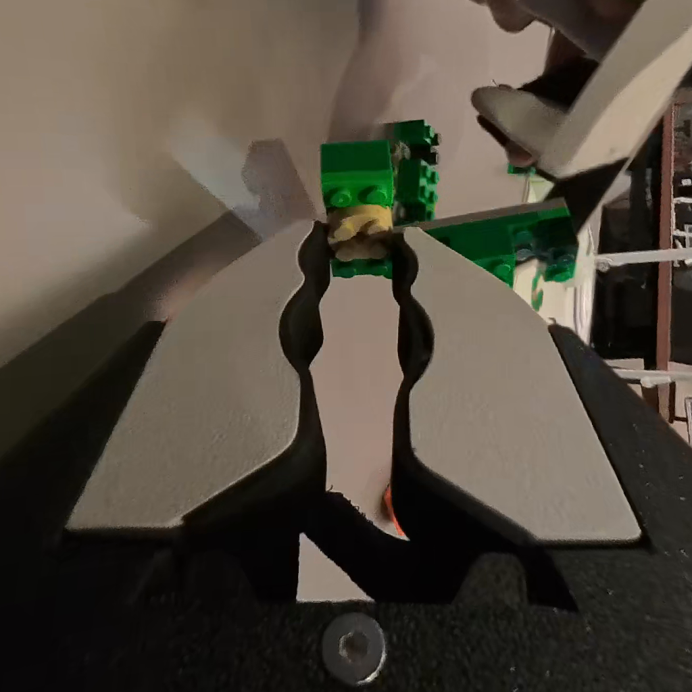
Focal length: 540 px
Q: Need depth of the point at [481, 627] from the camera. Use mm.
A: About 55 millimetres from the camera.
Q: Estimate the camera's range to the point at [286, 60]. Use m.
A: Looks like 0.151 metres.
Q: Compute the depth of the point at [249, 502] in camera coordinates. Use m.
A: Depth: 0.070 metres.
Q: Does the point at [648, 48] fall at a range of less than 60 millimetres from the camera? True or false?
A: False.
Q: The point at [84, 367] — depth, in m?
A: That's 0.111 metres.
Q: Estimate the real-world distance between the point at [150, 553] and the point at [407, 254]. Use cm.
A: About 7.2 centimetres apart.
